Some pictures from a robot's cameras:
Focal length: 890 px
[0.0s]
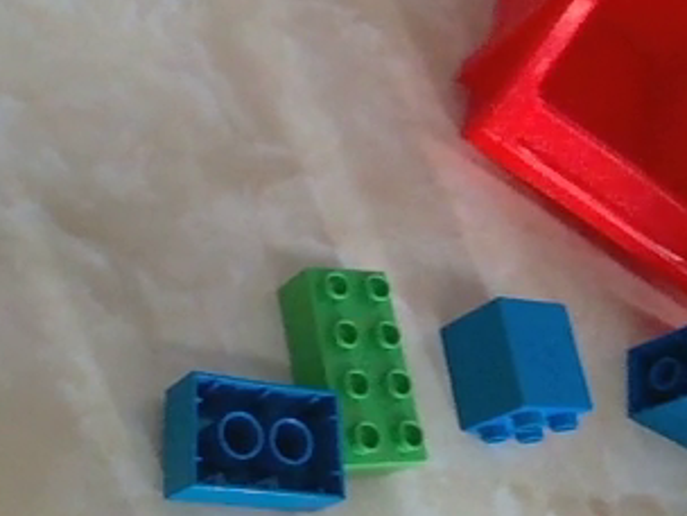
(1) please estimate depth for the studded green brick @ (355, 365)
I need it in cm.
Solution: 27.9
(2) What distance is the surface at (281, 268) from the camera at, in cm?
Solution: 30.4
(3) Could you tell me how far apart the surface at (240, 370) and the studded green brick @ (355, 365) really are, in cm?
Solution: 3.6
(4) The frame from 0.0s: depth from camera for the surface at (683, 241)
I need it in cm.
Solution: 37.6
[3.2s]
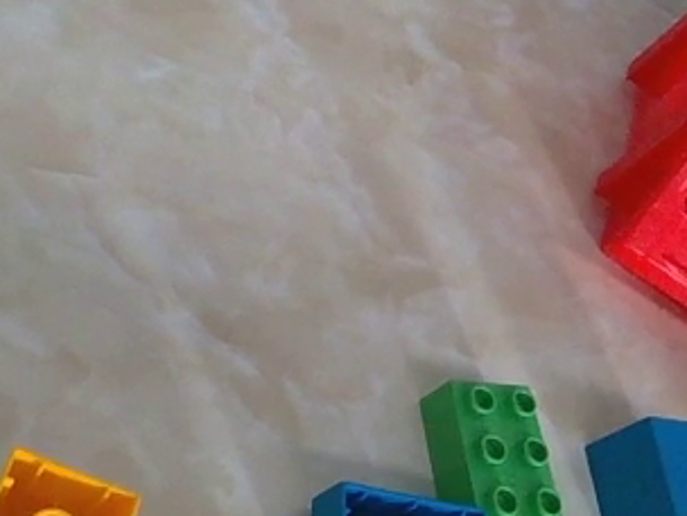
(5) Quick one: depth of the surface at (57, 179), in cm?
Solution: 28.3
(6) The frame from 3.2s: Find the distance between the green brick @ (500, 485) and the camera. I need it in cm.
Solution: 27.7
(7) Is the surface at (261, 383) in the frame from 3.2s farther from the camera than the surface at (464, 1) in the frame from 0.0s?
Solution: nope
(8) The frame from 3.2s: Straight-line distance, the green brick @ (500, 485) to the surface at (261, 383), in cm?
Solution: 7.8
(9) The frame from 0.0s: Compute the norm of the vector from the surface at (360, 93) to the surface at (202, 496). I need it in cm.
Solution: 18.4
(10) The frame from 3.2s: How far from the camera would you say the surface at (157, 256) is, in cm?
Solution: 28.6
